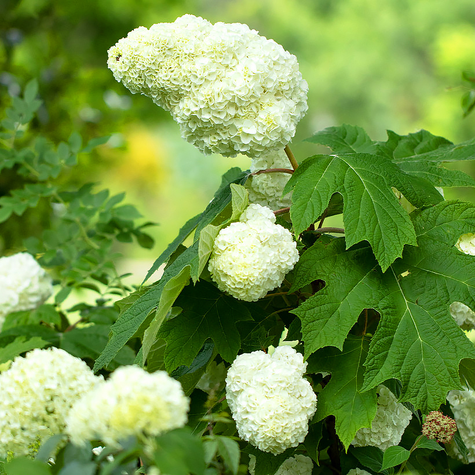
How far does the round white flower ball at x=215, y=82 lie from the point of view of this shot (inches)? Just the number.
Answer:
38.3
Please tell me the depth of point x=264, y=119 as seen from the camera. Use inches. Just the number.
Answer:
38.2
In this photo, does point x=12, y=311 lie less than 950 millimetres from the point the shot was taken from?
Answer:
No
